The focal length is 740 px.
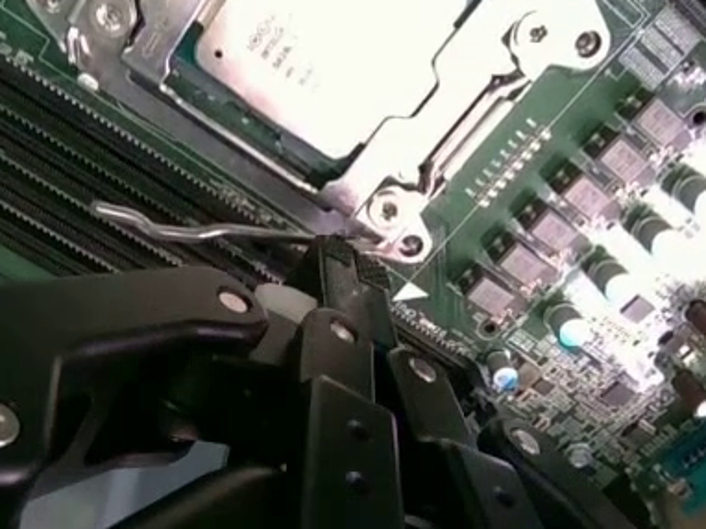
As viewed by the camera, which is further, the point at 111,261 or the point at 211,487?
the point at 111,261

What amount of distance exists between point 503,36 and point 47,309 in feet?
0.347

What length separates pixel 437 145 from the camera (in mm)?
159

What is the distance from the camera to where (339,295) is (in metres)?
0.138

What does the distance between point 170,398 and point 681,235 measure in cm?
12.4

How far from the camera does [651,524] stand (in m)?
0.199

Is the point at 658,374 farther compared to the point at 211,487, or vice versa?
the point at 658,374

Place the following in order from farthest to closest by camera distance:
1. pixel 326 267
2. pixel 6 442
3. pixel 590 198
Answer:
1. pixel 590 198
2. pixel 326 267
3. pixel 6 442

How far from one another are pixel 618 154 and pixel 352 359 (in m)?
0.083

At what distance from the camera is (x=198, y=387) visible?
10.6 centimetres

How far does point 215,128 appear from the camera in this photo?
0.501 ft

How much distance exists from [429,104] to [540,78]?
0.084 feet

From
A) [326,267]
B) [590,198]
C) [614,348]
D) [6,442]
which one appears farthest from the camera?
[614,348]

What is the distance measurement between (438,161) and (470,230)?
0.071 ft

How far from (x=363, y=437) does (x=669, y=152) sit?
0.114 m

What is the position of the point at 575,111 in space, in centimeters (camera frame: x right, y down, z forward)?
(4.8, -3.3, 16.5)

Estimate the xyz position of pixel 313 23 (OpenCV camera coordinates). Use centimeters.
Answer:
(-0.8, -4.6, 14.3)

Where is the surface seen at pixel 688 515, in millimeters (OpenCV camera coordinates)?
(94, 70, 208)

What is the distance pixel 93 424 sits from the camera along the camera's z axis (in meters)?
0.095

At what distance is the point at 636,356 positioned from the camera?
0.197 metres

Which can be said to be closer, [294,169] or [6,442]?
[6,442]

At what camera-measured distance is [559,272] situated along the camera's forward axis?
0.599 ft

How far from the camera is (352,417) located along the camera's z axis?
0.096m
